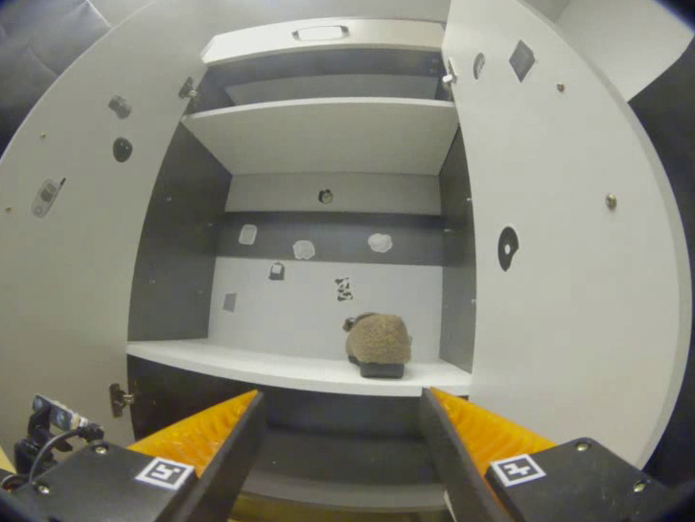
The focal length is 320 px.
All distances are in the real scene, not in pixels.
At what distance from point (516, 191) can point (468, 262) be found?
203mm

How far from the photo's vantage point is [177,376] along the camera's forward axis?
0.474 metres

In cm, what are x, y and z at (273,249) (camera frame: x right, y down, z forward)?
(-16.2, -3.0, 65.6)

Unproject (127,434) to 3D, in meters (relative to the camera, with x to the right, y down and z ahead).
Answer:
(-0.332, 0.294, 0.299)

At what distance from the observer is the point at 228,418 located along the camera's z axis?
10.8cm

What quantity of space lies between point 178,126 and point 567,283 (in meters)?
0.611

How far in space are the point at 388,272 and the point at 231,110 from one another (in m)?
0.469

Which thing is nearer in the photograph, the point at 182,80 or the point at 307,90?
the point at 182,80

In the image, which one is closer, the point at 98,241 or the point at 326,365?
the point at 98,241

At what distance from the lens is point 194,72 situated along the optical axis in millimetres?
437

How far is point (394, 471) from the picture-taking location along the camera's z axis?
385 millimetres

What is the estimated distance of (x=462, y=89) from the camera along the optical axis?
1.160ft

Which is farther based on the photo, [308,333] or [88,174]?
[308,333]

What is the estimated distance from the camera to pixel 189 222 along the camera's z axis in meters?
0.540

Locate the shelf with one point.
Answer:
(292, 368)

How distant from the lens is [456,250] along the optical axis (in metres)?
0.495

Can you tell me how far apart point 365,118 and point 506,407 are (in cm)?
50.8

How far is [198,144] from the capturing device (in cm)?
53.6
